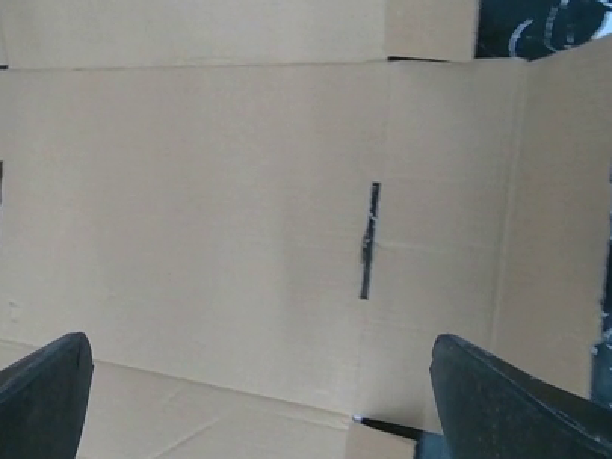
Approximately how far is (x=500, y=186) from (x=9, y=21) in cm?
32.7

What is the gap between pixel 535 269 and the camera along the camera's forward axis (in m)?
0.279

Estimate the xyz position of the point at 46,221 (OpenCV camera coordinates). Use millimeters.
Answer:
(-168, -5, 373)

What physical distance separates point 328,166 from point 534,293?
118mm

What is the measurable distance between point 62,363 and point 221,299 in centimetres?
20.8

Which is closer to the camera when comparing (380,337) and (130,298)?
(380,337)

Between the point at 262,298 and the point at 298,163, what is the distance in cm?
7.5

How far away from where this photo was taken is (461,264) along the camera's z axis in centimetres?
29.0

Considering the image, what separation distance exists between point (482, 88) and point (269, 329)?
0.162 m

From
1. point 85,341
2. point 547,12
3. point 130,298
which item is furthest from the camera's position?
point 130,298

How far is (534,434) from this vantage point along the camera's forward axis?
93mm

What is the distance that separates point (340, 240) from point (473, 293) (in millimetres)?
71

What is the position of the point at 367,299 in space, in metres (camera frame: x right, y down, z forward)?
(0.031, 0.036, 0.303)

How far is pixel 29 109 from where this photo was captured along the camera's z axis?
382mm

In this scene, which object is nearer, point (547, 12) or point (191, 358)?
point (547, 12)

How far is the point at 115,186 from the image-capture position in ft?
1.171

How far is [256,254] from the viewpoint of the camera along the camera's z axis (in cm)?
32.5

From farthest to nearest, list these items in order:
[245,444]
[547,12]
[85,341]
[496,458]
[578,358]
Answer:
[245,444], [547,12], [578,358], [85,341], [496,458]

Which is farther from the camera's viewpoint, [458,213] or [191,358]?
[191,358]

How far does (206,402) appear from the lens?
0.330m

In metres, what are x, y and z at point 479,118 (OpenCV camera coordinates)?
(0.082, -0.052, 0.290)

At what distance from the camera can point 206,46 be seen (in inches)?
13.38

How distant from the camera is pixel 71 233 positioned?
0.366 meters
